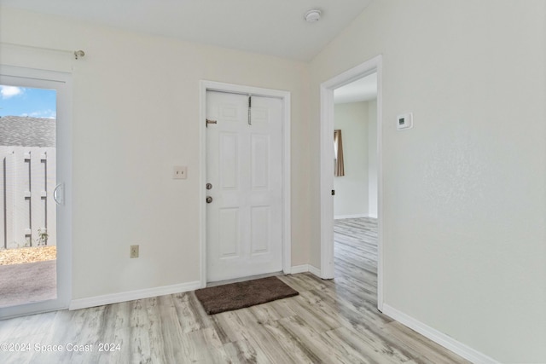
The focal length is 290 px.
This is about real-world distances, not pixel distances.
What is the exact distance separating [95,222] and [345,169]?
227 inches

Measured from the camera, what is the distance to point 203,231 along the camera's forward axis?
9.17 ft

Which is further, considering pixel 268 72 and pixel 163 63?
pixel 268 72

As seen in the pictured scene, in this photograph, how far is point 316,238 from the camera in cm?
319

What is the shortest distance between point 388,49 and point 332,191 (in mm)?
1420

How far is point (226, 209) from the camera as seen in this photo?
9.87 feet

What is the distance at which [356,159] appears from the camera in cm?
721

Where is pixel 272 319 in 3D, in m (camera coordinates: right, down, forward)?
(0.00, 1.07, 2.23)

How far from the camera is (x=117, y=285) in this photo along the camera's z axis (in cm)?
250

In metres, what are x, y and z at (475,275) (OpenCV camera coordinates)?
(1.21, 0.56, 1.70)

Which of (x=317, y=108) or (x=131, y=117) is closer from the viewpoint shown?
(x=131, y=117)

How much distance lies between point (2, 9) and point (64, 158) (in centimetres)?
115

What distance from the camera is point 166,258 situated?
8.78 feet

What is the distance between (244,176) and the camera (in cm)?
308

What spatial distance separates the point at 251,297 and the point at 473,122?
2162mm

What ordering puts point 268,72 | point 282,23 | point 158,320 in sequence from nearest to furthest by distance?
point 158,320
point 282,23
point 268,72

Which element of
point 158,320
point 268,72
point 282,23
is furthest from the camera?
point 268,72

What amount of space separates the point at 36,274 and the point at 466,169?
3.29 meters

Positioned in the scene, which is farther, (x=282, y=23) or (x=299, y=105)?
(x=299, y=105)

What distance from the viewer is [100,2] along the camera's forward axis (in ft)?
7.16

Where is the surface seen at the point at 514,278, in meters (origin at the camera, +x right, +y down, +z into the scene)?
(1.29, 0.52, 1.52)

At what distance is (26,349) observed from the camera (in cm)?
182

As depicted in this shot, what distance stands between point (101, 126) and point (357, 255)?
11.0 ft
